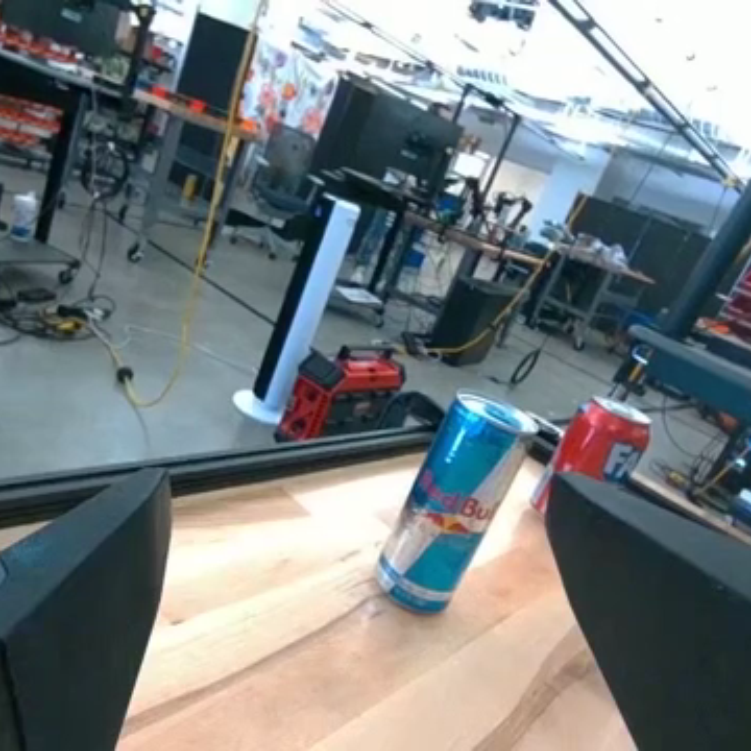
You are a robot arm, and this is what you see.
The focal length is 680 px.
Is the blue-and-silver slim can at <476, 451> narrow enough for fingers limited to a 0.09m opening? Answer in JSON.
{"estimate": true}

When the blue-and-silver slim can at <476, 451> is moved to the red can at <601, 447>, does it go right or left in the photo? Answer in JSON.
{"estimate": "right"}

